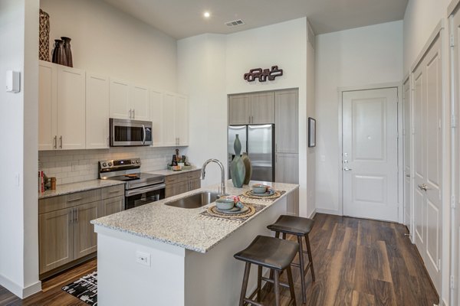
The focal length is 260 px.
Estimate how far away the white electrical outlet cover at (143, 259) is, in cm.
164.6
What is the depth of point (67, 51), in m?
3.19
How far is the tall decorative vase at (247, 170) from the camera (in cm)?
309.2
